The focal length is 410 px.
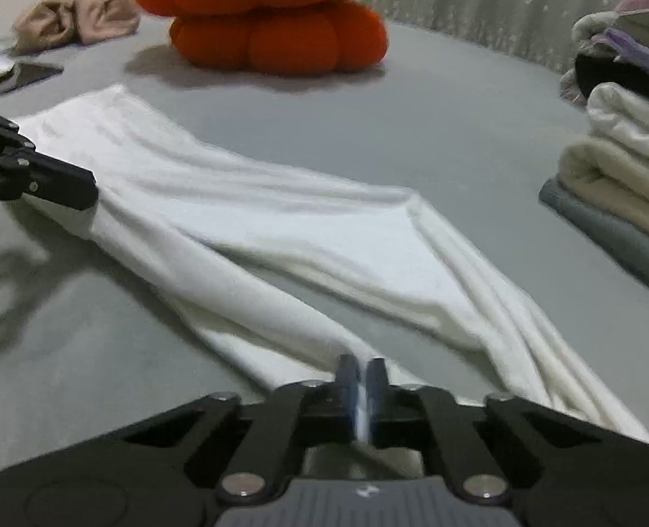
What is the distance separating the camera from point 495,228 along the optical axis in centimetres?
29.3

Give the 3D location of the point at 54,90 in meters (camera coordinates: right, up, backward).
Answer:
(-0.390, 0.243, -0.456)

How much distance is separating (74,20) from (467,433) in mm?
1034

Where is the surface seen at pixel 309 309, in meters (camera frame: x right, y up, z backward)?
(-0.006, -0.017, -0.156)

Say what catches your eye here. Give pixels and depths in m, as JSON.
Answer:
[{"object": "white garment", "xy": [273, 242], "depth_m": 0.237}]

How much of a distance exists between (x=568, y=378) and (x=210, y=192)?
0.798ft

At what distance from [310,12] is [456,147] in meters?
0.302

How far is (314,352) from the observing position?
14.9 cm

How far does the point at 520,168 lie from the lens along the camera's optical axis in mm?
392

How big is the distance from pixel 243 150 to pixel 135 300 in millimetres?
189

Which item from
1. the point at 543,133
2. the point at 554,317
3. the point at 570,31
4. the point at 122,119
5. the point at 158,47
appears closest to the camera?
the point at 554,317

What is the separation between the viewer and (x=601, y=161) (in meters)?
0.286

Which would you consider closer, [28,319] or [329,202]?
[28,319]

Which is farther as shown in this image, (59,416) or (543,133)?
(543,133)

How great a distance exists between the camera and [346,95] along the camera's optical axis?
0.498 meters

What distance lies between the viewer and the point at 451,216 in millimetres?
298

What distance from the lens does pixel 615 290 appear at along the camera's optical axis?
0.249 m

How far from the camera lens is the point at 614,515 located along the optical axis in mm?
40
